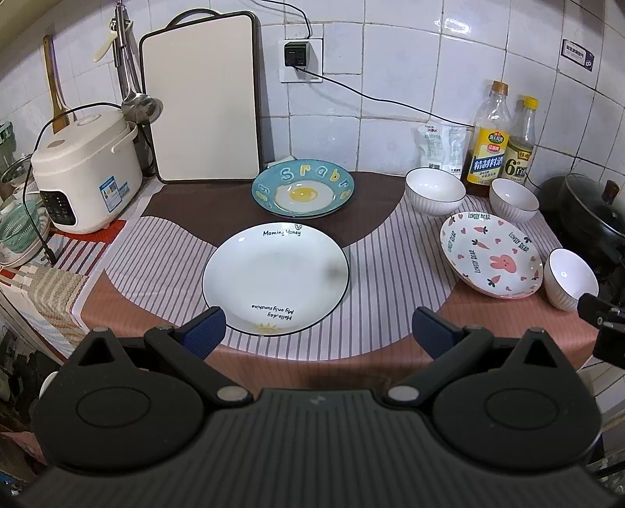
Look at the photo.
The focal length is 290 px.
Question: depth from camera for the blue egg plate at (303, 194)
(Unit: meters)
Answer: It's roughly 0.578 m from the lens.

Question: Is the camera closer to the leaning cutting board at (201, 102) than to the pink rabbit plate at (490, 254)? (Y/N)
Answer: N.

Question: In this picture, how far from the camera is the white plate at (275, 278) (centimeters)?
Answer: Estimated at 43.4 cm.

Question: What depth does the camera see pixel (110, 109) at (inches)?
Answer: Roughly 20.9 in.

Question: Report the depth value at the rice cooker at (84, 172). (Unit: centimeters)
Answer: The depth is 42.5 cm.

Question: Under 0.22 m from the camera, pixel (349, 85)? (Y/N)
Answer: N.

